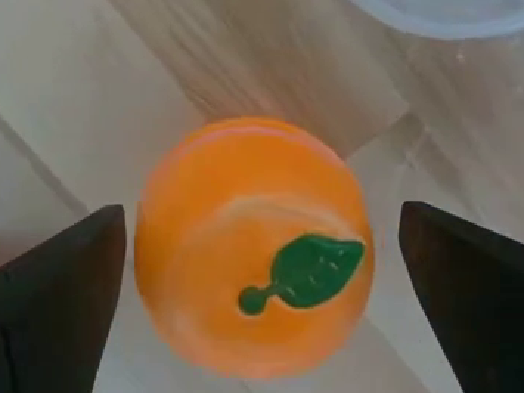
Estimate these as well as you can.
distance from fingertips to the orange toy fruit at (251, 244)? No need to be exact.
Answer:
0.02 m
